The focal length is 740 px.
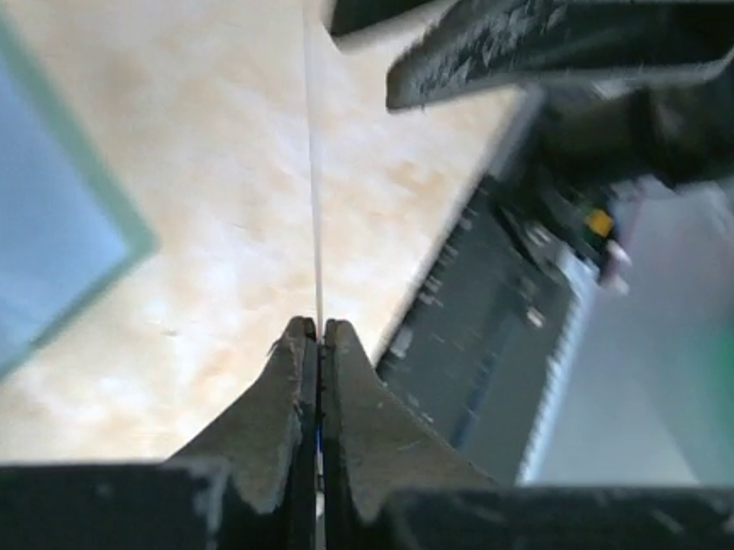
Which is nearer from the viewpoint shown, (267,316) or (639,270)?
(267,316)

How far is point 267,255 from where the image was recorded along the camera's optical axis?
303mm

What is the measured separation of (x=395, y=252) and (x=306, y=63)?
101mm

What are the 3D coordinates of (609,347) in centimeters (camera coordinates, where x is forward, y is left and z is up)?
(53.1, -16.9, -5.0)

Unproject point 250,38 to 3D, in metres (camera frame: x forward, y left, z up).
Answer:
(0.316, 0.052, 0.104)

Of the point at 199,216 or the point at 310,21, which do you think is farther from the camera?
the point at 310,21

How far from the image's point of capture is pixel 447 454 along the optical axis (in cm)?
8.4

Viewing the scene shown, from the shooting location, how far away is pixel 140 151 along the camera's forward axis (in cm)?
26.3

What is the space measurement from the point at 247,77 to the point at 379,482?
0.869 feet

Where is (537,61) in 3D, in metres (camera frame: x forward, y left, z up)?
(0.155, -0.036, 0.045)

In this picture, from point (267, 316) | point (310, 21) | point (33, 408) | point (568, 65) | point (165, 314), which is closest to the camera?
point (568, 65)

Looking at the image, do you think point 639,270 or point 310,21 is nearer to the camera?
point 310,21

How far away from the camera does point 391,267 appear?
0.365 m

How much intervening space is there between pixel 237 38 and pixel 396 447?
263mm

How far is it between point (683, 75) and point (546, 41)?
0.041 meters

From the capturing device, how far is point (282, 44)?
33.1cm

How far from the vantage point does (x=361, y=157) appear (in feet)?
1.186

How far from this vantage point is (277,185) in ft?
1.029

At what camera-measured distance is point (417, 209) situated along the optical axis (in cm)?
39.0

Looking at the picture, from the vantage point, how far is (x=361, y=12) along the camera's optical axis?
14.5cm

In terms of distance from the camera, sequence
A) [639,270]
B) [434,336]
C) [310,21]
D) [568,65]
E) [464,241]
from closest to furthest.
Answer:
[568,65] < [310,21] < [434,336] < [464,241] < [639,270]

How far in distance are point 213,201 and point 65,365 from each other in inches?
3.49

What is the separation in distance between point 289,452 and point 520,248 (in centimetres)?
38.9
